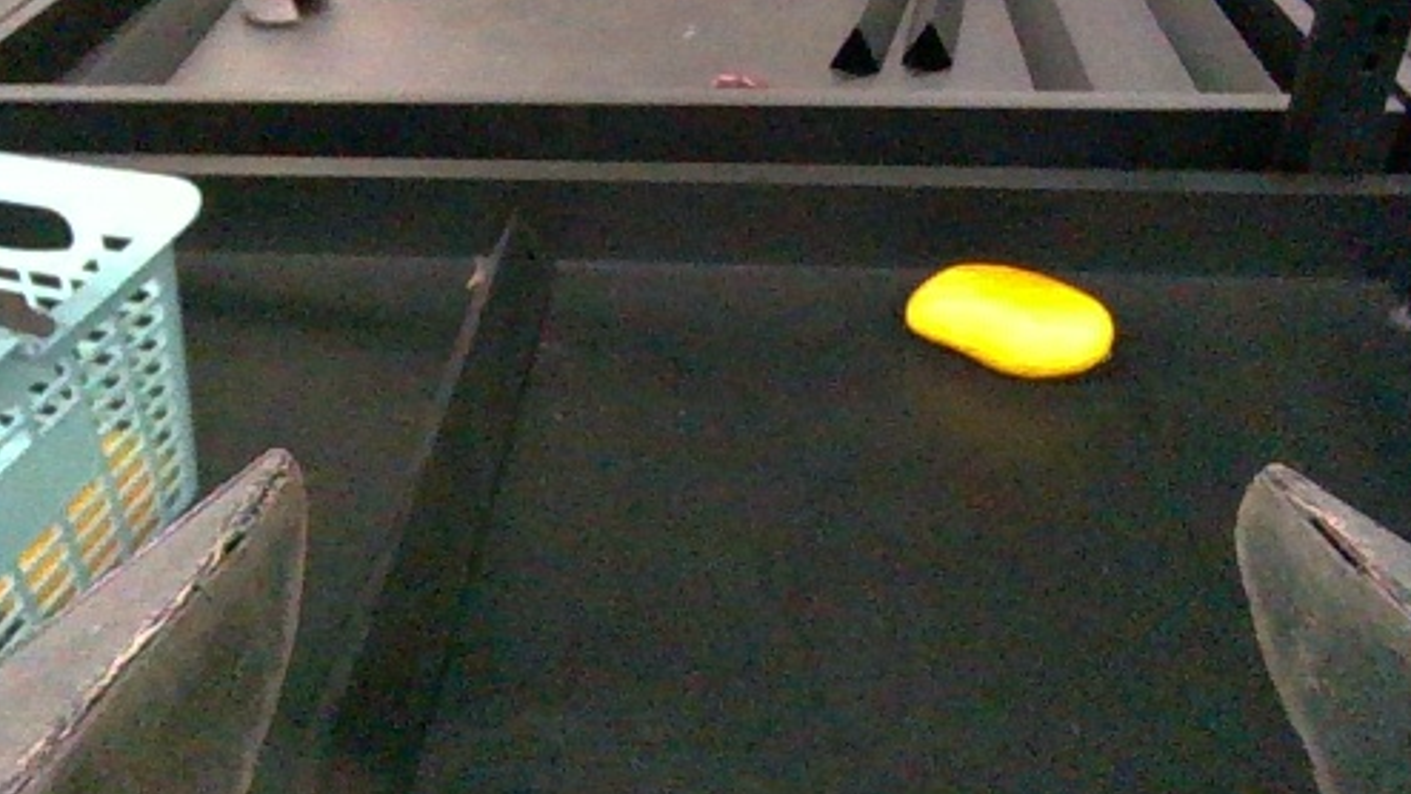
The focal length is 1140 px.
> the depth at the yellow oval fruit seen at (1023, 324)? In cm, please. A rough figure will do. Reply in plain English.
The yellow oval fruit seen at (1023, 324) sits about 70 cm away.
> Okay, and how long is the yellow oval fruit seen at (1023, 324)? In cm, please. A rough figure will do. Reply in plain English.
It's 12 cm long.
